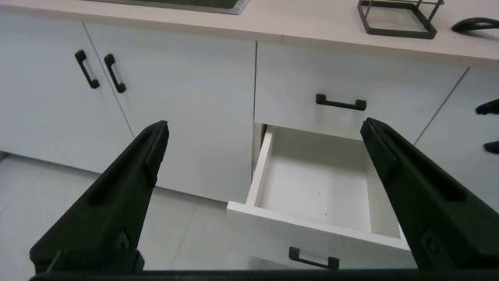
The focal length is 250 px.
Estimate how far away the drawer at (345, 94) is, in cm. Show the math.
True size ~ 36.6 cm
Edges: (256, 83), (438, 106)
Size in the image = sqrt((438 - 256)**2 + (106 - 83)**2) = 183 px
Depth = focal length * true size / size in the image = 250 * 36.6 / 183 = 50.0 cm
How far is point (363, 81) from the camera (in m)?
0.491
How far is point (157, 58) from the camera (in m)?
0.561
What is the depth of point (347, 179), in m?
0.724
